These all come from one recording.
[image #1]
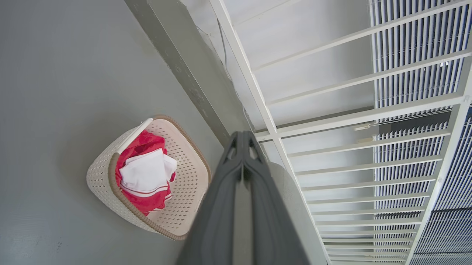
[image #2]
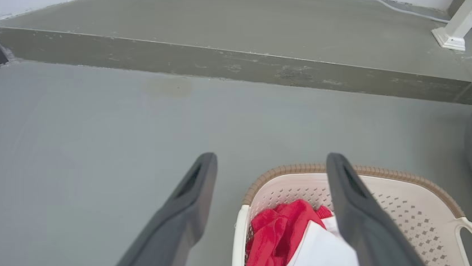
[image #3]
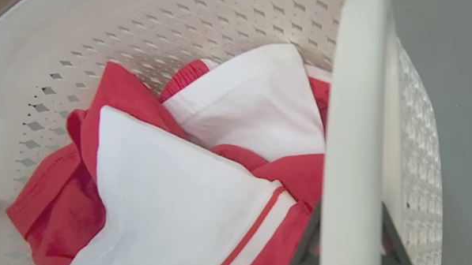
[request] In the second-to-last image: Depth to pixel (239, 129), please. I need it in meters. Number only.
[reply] 0.523
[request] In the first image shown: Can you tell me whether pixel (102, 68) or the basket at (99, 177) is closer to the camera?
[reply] basket at (99, 177)
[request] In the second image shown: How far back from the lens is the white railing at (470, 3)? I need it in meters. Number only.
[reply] 0.584
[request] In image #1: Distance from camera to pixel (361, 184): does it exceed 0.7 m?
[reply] yes
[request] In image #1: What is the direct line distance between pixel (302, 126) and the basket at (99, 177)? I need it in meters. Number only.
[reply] 0.863
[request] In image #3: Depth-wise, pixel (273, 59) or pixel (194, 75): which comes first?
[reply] pixel (273, 59)
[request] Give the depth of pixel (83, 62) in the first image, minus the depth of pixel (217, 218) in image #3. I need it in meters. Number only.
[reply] 0.219
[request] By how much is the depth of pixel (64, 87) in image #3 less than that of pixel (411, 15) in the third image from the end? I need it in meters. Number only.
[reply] 0.296
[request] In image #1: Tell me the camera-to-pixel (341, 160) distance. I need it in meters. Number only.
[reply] 1.130
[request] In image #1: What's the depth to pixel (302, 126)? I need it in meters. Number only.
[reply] 0.939
